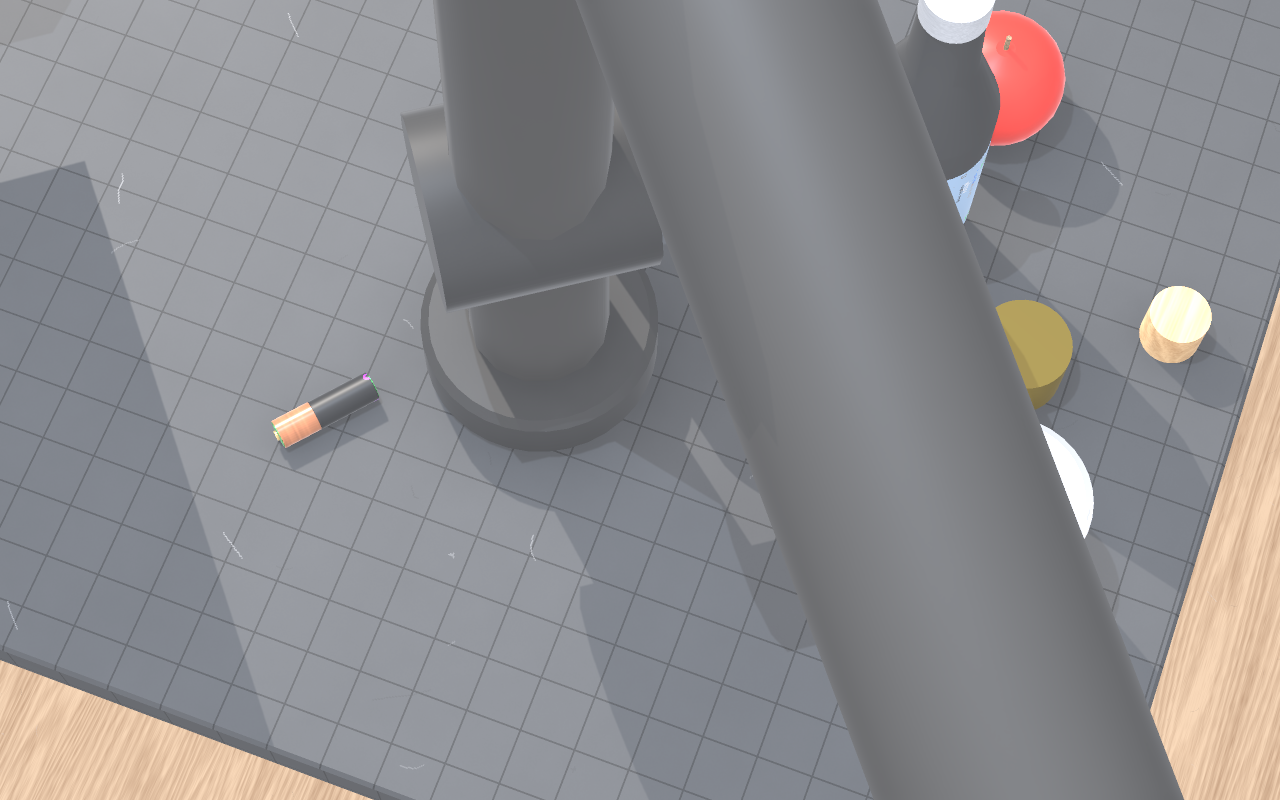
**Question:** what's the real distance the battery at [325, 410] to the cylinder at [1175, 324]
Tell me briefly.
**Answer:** Estimated: 0.40 m.

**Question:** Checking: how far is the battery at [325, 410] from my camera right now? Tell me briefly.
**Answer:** Close to 1.20 m.

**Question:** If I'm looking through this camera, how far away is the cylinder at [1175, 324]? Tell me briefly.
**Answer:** 1.21 m or so.

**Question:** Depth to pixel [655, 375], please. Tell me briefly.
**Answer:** About 1.22 m.

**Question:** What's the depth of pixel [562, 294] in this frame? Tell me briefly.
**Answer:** Around 1.10 m.

